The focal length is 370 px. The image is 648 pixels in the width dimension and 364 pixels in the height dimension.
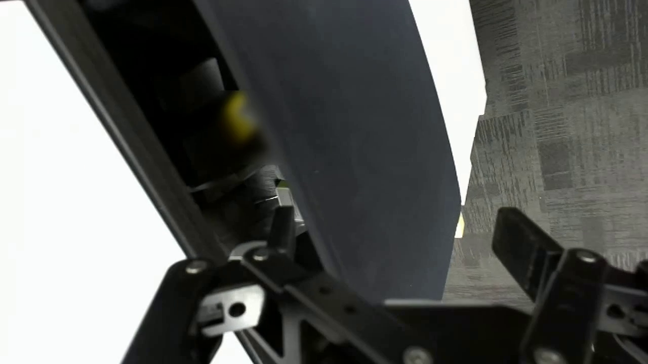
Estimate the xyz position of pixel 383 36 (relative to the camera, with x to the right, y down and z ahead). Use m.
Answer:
(0.049, -0.124, 0.314)

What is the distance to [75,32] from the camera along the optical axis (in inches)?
5.76

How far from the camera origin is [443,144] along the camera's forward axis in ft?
1.44

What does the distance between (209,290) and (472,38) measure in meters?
1.18

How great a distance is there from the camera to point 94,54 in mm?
151

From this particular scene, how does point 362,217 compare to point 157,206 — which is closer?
point 157,206

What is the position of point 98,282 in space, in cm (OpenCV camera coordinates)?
(-9.2, 4.0, 15.1)

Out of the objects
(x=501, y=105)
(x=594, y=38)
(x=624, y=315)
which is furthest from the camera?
(x=501, y=105)

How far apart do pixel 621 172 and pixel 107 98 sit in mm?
1548

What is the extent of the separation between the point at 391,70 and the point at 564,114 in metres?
1.19

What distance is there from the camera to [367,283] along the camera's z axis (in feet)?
0.70

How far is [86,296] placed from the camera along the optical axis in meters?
0.15

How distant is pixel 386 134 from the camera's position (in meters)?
0.28

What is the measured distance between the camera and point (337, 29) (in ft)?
0.78

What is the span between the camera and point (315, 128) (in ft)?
0.63

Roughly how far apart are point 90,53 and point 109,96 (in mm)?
18

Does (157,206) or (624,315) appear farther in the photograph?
(157,206)

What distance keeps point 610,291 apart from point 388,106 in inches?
8.27

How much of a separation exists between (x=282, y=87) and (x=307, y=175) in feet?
0.14

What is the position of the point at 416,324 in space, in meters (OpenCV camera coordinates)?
(0.021, 0.034, 0.088)

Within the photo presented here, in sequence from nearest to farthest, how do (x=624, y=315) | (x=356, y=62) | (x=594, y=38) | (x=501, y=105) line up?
(x=624, y=315) < (x=356, y=62) < (x=594, y=38) < (x=501, y=105)

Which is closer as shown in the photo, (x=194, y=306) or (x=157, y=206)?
(x=194, y=306)

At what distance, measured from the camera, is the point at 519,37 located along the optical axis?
1.19 meters
